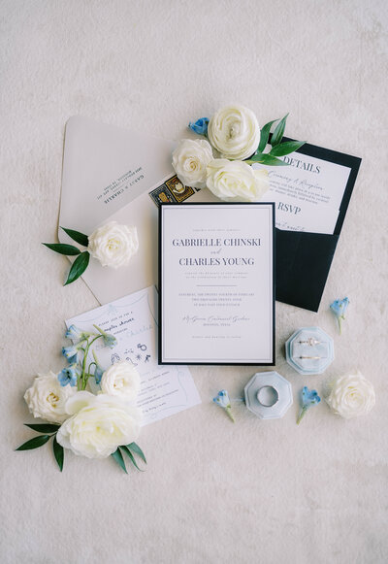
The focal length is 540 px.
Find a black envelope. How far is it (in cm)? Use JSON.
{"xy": [310, 247], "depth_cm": 59.5}
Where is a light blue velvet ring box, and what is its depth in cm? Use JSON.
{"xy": [309, 350], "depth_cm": 58.4}
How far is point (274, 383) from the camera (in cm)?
58.5
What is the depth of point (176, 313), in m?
0.59
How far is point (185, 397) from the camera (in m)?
0.60
